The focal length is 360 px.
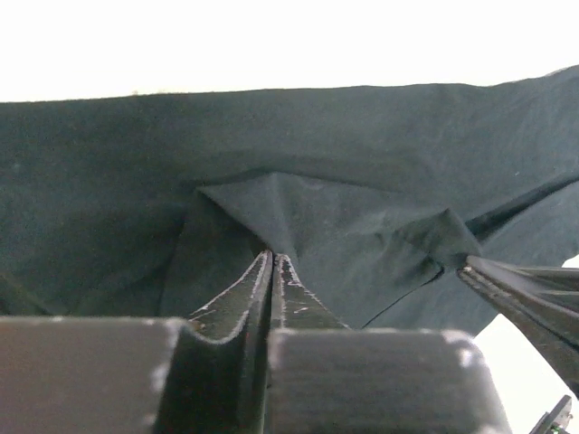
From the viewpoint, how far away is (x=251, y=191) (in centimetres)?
19.0

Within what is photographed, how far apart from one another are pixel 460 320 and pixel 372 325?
0.15m

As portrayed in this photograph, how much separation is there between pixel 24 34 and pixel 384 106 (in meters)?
0.20

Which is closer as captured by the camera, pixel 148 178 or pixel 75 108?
pixel 75 108

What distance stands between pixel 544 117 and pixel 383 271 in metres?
0.29

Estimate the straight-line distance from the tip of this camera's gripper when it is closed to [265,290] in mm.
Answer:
46

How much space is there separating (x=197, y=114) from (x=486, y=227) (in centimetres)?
31.2

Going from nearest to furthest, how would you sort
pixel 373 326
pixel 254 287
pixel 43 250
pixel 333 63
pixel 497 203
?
pixel 254 287, pixel 43 250, pixel 333 63, pixel 373 326, pixel 497 203

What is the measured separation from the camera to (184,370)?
38 millimetres

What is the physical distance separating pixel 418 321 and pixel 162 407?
0.32 meters

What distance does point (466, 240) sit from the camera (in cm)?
26.4

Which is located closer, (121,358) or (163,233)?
(121,358)

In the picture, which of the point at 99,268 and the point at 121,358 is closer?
the point at 121,358

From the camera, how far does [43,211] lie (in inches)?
5.55

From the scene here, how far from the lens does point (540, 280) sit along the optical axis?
20.2 cm

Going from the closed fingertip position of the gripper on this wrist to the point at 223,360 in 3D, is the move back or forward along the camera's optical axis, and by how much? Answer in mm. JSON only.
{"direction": "back", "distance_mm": 105}

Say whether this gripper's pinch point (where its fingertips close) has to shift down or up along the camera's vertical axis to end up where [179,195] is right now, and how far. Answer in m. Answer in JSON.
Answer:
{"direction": "up", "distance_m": 0.029}

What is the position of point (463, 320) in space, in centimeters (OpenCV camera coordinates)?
(18.4, 10.6, 36.8)

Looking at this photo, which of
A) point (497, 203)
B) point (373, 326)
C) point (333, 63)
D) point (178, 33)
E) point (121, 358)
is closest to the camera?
point (121, 358)

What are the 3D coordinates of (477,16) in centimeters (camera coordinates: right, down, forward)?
(15.7, -16.8, 29.0)

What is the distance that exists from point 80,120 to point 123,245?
0.06m

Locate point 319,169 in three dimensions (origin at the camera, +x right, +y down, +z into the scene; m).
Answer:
(0.020, -0.031, 0.223)

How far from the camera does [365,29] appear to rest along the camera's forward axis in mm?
225

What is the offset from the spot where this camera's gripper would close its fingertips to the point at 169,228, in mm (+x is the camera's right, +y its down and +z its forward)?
(-52, -13, 22)

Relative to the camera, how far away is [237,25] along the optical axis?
0.18 metres

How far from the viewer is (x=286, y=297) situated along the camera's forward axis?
3.76 inches

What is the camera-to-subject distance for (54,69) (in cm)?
13.8
